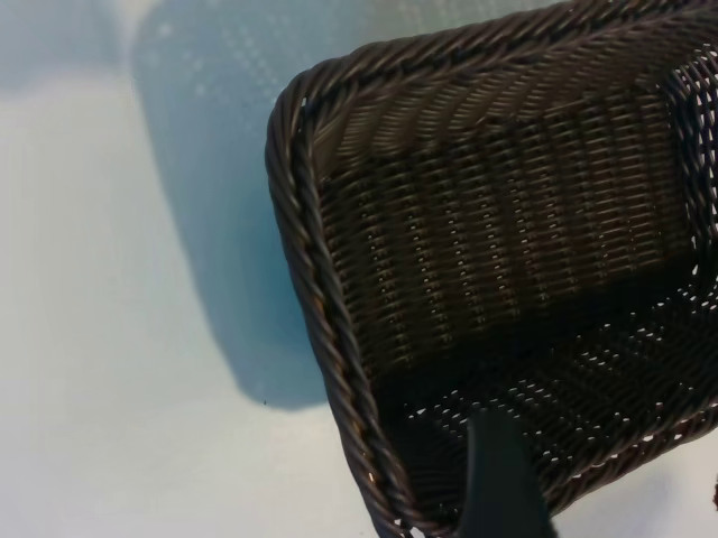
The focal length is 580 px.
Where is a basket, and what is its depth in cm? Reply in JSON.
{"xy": [491, 187], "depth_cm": 35.2}
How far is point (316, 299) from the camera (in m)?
0.23
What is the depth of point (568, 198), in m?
0.37
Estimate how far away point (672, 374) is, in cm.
33.0
